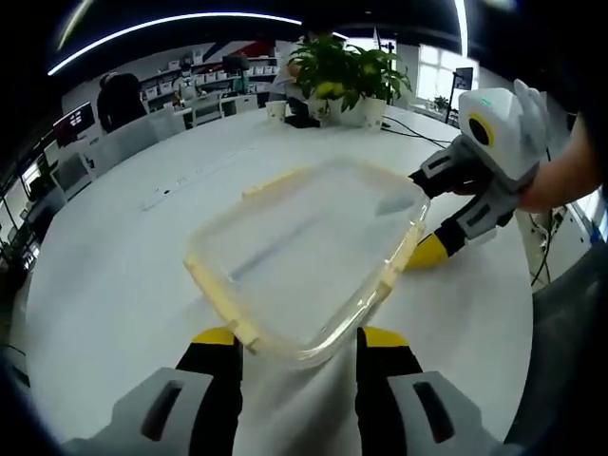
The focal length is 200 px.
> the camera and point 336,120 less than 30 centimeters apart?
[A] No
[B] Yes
[A] No
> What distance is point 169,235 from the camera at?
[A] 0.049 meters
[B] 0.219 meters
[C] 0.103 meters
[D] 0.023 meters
[B] 0.219 meters
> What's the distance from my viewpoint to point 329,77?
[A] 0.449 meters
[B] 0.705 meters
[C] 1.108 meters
[A] 0.449 meters
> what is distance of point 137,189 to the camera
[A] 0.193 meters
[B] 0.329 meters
[B] 0.329 meters
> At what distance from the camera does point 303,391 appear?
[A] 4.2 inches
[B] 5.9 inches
[A] 4.2 inches
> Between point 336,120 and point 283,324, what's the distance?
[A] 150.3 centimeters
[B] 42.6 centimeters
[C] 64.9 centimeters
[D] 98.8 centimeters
[C] 64.9 centimeters
